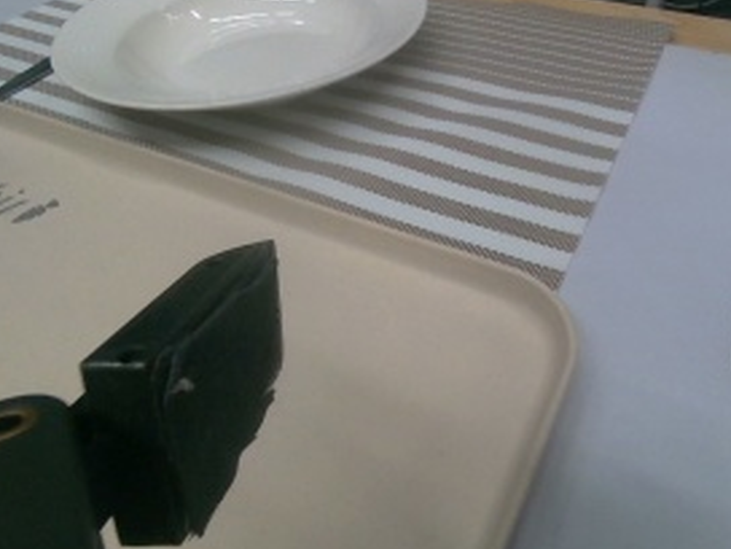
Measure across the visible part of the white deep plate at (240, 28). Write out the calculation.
Physical span ~ 20.9 cm
Opposite edges: (51, 56), (426, 2)
Apparent span = sqrt((426 - 51)**2 + (56 - 2)**2) = 379 px
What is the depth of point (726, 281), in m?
0.232
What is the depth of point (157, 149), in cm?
30.8
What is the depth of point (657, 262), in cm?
24.1
